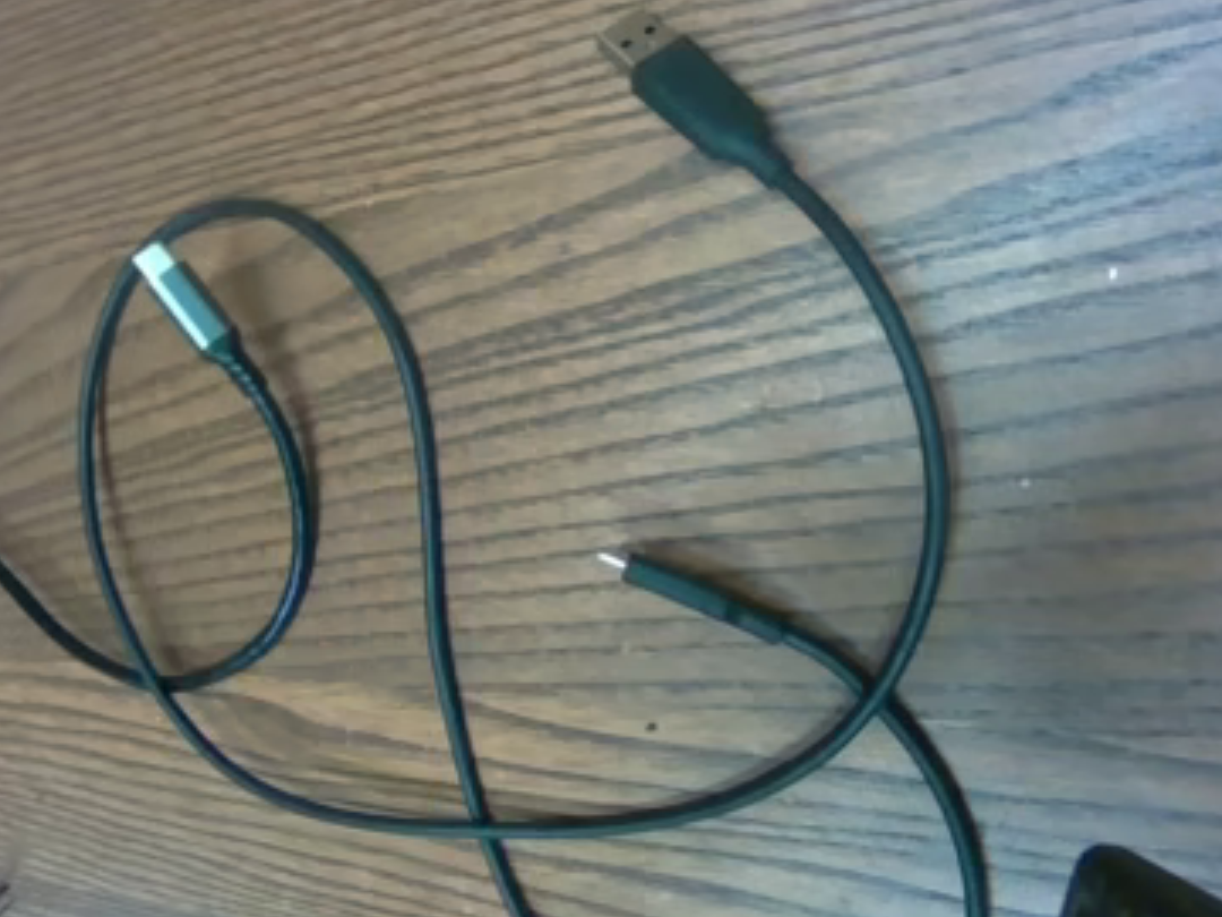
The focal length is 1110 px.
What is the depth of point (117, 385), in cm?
31.8
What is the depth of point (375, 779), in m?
0.285
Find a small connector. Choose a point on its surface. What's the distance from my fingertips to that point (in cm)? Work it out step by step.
Where the fingertips would meet: at (524, 898), depth ≈ 9.5 cm
Small connector: at (178, 290), depth ≈ 29.0 cm
Forward = object depth − fingertip depth = 29.0 − 9.5 = 19.5 cm
Right of the fingertips ≈ -9.1 cm
Down from the fingertips ≈ -8.8 cm
Total distance = √(forward² + right² + down²) = √(19.5² + (-9.1)² + (-8.8)²) = 23.2 cm
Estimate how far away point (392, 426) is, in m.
0.272
